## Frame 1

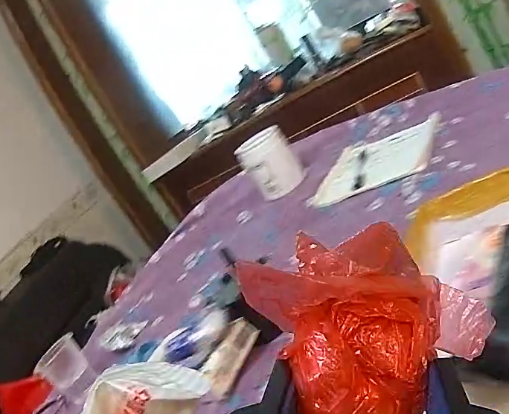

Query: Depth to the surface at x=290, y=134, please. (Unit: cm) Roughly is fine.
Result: 154
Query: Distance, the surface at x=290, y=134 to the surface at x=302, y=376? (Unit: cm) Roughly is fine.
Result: 146
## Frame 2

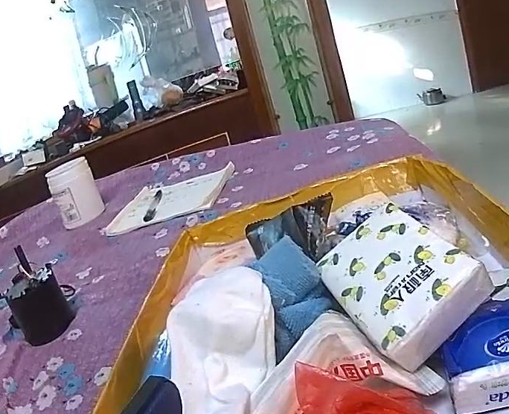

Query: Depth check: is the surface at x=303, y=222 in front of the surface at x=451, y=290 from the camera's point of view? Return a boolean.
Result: false
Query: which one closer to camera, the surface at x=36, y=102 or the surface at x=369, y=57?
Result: surface at x=36, y=102
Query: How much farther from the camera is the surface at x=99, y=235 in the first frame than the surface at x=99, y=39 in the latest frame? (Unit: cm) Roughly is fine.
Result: 56
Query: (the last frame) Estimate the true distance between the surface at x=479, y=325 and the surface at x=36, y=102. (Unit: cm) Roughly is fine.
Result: 190
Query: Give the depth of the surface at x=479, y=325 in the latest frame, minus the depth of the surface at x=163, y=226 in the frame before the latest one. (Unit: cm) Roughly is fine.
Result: -198
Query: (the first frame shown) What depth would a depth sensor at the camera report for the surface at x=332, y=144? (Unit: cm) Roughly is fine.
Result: 86
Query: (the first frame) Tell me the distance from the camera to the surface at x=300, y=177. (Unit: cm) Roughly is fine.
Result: 81
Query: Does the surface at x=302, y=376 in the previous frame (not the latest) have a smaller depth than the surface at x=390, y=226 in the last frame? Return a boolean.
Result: true
